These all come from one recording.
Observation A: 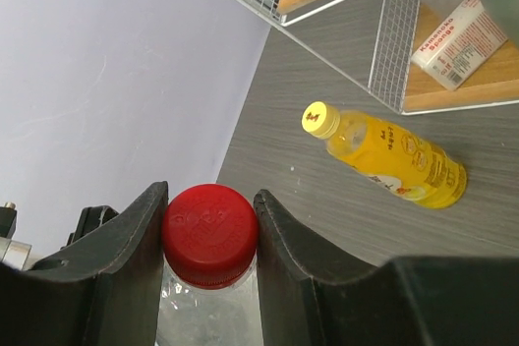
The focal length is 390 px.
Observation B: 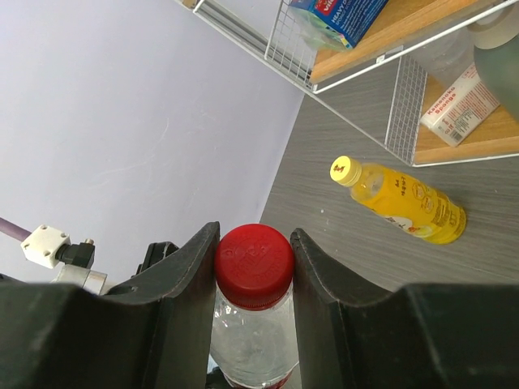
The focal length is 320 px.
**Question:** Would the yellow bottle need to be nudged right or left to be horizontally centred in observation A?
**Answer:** left

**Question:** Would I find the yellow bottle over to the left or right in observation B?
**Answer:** right

